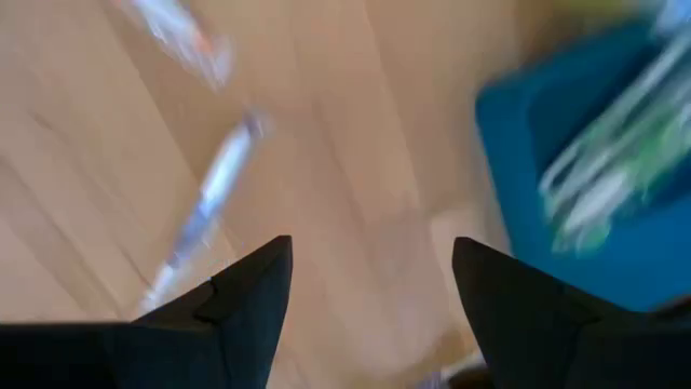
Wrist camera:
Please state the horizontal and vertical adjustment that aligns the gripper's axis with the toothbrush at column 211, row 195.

9.8 centimeters to the left / 2.6 centimeters down

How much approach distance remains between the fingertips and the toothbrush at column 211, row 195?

11.8 centimeters

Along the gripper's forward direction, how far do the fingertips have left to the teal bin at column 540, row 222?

9.9 centimeters

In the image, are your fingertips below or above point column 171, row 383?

above

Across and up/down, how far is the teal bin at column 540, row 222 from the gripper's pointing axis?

11.0 centimeters to the right / 3.7 centimeters down

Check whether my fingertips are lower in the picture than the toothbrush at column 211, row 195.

yes

